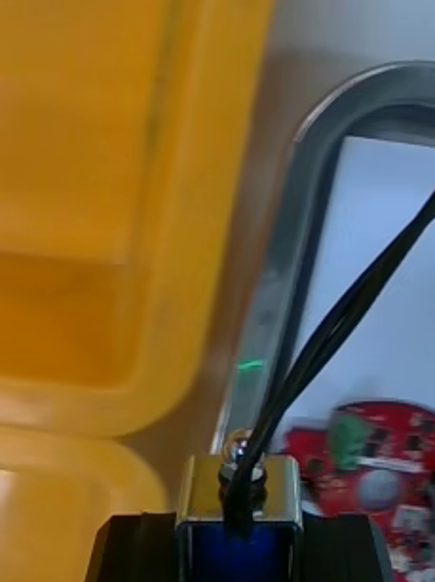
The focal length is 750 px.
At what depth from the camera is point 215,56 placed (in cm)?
16.6

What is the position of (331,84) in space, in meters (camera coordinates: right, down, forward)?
(0.037, -0.068, 0.238)

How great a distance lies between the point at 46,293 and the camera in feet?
0.789

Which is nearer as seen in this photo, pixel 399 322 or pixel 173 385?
pixel 173 385

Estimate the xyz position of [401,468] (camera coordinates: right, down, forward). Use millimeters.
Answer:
(72, 69, 302)

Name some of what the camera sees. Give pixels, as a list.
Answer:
- black lead [377, 291]

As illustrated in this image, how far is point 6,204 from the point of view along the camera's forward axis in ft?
0.813

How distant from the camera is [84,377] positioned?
0.208 metres

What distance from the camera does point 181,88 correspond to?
180 millimetres

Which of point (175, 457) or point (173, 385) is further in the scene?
point (175, 457)

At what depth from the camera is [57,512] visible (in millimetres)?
308

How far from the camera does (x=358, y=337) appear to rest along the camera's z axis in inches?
10.99

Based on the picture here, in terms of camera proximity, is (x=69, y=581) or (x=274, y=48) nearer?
(x=274, y=48)

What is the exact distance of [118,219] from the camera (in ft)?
0.831

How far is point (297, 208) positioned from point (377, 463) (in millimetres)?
124

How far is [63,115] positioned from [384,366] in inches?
5.87

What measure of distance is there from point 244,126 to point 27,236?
0.353 ft

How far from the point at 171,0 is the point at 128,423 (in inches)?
4.91
